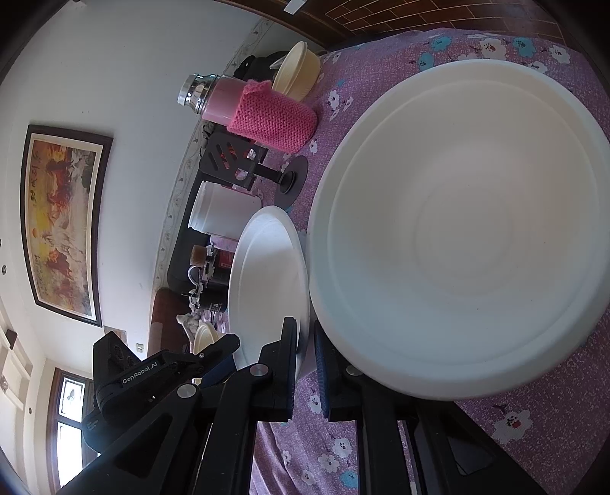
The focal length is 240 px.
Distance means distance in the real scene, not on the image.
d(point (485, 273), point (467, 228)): 0.026 meters
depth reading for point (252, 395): 0.065 meters
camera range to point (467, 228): 0.099 meters
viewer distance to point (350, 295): 0.104 meters
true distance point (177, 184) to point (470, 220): 1.740 meters
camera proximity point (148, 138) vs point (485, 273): point (485, 273)
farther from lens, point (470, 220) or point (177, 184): point (177, 184)
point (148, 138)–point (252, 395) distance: 1.748 meters
